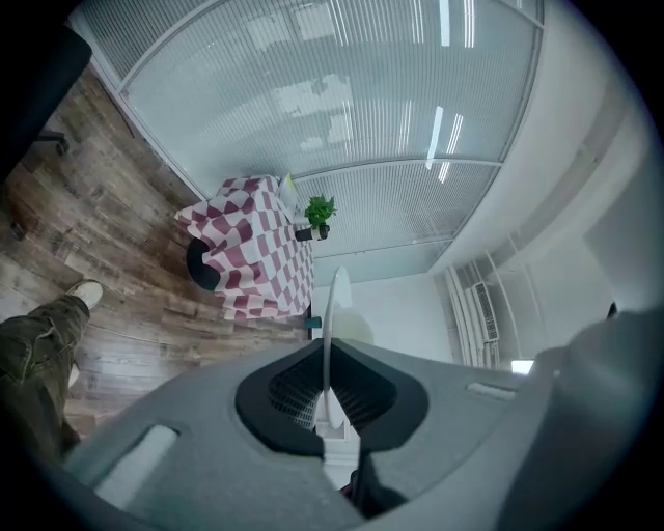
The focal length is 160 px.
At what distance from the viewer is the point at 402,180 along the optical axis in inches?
39.73

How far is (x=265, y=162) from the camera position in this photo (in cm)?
83.7

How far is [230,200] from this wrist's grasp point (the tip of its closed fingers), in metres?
0.71

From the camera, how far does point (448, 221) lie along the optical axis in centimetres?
141.7

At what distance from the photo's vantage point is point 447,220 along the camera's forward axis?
1408mm

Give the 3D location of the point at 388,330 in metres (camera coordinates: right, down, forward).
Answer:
(1.066, 1.182, 2.590)

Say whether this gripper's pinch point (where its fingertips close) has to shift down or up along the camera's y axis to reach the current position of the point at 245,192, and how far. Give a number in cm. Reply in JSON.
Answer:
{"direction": "up", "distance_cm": 35.3}

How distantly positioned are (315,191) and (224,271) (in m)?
0.82

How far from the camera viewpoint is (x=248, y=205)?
21.55 inches

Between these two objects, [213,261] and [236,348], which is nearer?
[213,261]

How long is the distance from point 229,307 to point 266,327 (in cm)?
116.2

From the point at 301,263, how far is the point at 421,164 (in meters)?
1.07

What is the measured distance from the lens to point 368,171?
94.7 cm

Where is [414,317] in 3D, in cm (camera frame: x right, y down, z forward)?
(155.9, 97.6, 257.5)

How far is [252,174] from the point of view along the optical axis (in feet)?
2.95

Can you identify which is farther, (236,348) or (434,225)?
(434,225)

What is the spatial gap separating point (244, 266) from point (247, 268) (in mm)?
14

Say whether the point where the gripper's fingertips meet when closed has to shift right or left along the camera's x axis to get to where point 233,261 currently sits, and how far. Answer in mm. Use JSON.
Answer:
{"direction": "left", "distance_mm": 361}

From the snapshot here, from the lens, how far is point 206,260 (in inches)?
20.45

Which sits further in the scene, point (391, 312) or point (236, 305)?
point (391, 312)

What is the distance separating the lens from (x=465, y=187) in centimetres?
101.1

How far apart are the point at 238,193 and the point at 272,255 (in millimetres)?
307

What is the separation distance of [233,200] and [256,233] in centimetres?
21.0

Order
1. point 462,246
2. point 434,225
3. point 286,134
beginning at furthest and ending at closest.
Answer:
1. point 462,246
2. point 434,225
3. point 286,134

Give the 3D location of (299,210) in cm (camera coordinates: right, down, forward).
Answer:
(-22.3, -41.0, 112.8)

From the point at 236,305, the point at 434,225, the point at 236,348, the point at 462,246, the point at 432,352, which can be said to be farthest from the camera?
the point at 432,352

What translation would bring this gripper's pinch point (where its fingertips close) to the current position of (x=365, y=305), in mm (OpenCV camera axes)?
(680, 716, 2735)
